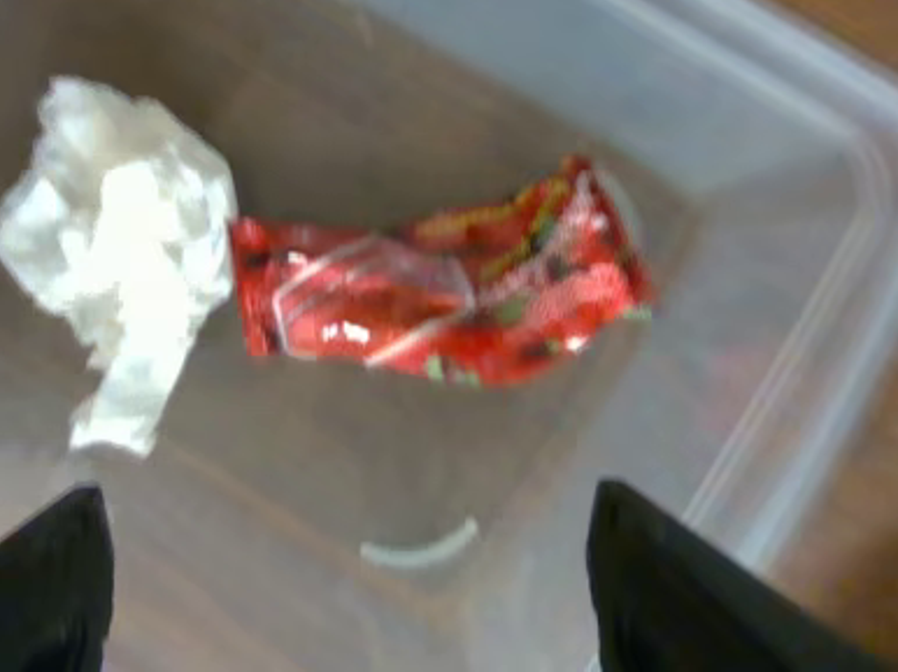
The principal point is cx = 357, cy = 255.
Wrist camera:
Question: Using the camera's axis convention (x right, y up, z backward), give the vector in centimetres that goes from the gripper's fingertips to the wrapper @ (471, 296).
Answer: (3.3, 2.2, -11.7)

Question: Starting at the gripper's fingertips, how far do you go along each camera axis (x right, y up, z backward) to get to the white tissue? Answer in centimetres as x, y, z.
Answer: (-6.7, 3.8, -11.1)

